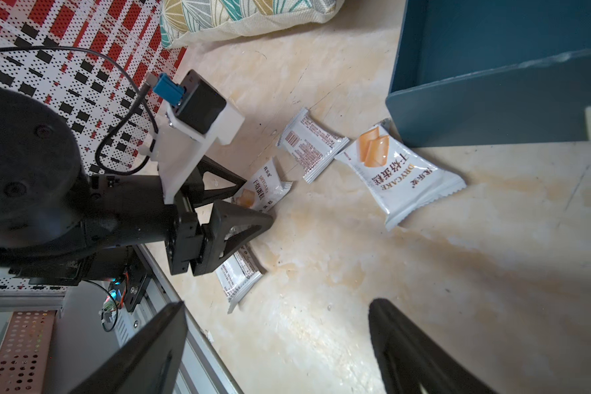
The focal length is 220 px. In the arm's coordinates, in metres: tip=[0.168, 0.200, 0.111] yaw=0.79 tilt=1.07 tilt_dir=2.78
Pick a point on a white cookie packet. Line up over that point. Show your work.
White cookie packet: pixel (406, 183)
Where the gripper would land: (357, 316)
Error right in the image ≈ 0.056 m
Error up in the image ≈ 0.082 m
Image right, in the arm's axes = (cos(yaw), sin(yaw)) = (cos(0.79), sin(0.79)) = (0.704, 0.710)
Image up, in the arm's axes = (-sin(yaw), cos(yaw)) = (-0.710, 0.704)
Move = error right × image right + error up × image up = 0.056 × (0.704, 0.710) + 0.082 × (-0.710, 0.704) = (-0.019, 0.097) m
Goal = tip + move = (0.168, 0.200) + (-0.019, 0.097) = (0.149, 0.297) m
Distance to move = √((-0.019)² + 0.097²) = 0.099 m
Lined up before the move (within 0.02 m)? 0.099 ≥ 0.02, so no
